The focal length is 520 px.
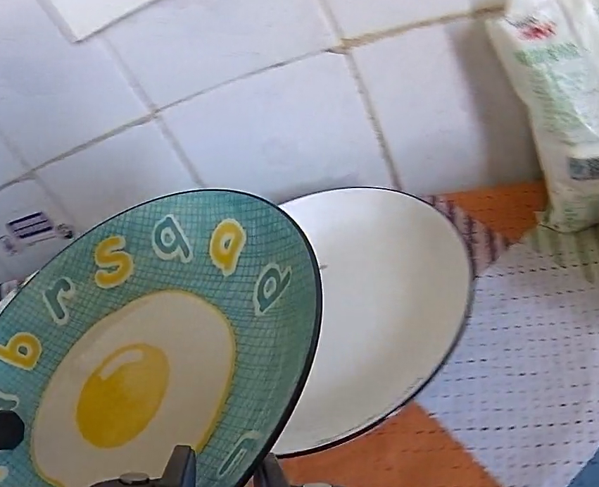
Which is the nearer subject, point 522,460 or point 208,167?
point 522,460

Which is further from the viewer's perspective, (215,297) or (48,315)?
(48,315)

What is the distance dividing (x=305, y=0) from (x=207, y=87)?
99 millimetres

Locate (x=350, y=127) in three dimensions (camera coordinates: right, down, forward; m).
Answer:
(0.038, -0.083, 0.365)

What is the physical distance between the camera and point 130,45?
344 millimetres

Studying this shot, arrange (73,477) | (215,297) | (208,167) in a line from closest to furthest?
(73,477), (215,297), (208,167)

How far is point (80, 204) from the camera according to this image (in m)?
0.465

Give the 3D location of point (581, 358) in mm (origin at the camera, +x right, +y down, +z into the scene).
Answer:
(150, 52, 241)

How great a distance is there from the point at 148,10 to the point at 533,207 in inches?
11.37

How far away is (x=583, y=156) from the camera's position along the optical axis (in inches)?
10.52

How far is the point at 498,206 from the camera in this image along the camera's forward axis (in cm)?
34.8

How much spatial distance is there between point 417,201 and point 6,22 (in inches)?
12.84

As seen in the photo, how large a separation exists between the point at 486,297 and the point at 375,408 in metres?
0.107

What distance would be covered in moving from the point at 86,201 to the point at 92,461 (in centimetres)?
34.3

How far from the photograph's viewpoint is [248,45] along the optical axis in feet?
1.095

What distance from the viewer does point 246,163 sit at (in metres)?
0.405

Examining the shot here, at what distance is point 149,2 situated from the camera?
313 mm

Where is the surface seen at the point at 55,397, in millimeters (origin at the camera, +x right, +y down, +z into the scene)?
(-104, 64, 198)

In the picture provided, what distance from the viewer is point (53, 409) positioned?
0.194m

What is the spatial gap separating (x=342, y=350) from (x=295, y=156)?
0.167 meters

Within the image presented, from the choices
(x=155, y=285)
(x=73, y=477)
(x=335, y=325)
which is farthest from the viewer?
(x=335, y=325)

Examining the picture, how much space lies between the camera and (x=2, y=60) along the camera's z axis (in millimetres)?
360

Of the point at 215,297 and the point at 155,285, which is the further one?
the point at 155,285
